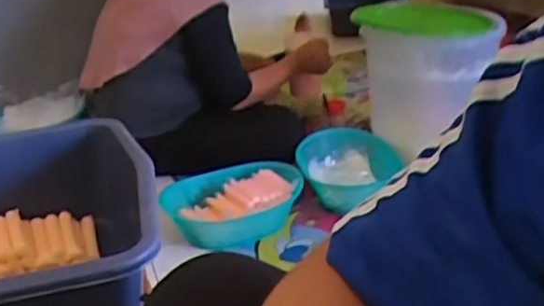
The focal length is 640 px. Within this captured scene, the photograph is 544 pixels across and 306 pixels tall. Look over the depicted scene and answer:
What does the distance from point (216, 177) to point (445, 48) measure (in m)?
0.637

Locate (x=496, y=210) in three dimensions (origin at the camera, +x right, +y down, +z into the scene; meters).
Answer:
(0.112, 0.028, 0.315)

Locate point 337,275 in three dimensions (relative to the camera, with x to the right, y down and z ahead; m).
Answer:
(0.042, 0.078, 0.407)

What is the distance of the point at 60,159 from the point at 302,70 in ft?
3.725

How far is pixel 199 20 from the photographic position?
5.674ft

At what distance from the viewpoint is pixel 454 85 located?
1549mm

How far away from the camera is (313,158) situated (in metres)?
1.625

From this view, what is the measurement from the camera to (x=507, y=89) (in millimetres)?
334

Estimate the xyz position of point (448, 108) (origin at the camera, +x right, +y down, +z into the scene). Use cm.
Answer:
(42.9, -10.8, 154.8)

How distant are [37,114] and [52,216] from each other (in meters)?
1.547

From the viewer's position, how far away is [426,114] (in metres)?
1.587

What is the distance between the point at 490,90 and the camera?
0.336m

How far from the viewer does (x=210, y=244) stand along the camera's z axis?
1348 mm

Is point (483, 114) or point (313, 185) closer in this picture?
point (483, 114)

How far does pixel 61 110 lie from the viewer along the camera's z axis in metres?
2.302

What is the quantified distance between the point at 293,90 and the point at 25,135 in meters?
1.256

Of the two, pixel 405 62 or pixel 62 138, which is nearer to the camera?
pixel 62 138

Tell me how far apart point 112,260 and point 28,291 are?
0.239 ft

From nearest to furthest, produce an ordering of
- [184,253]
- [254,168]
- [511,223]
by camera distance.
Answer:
[511,223] < [184,253] < [254,168]

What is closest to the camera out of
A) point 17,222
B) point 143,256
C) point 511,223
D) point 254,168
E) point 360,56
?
point 511,223

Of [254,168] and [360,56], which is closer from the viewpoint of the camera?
[254,168]

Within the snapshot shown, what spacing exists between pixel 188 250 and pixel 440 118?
69.3cm

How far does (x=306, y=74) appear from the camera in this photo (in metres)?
2.059
